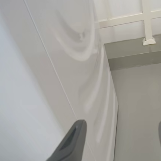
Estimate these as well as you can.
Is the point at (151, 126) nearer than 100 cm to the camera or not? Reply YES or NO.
YES.
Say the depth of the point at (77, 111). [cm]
Approximately 31.6 cm.
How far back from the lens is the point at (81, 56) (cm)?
I'd estimate 38.7 cm.
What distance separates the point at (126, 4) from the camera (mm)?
1068 mm or so.
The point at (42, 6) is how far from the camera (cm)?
I'd say 26.8 cm.
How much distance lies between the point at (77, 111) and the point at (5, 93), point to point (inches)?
I get 4.6 in.
